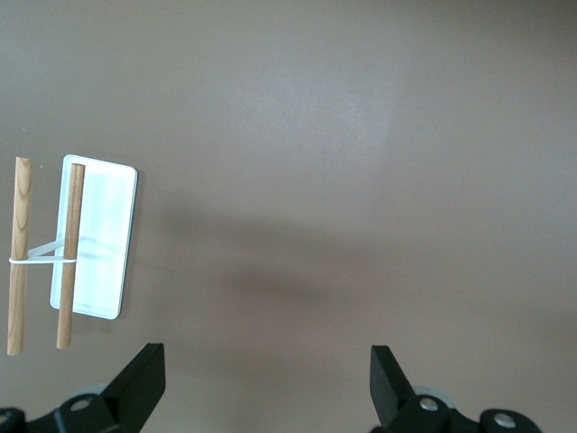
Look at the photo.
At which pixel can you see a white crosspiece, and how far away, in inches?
(41, 258), 16.1 in

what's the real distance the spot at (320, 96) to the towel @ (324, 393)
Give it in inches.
I don't see the towel anywhere in the frame.

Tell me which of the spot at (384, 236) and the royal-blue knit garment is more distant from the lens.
I can't spot any royal-blue knit garment.

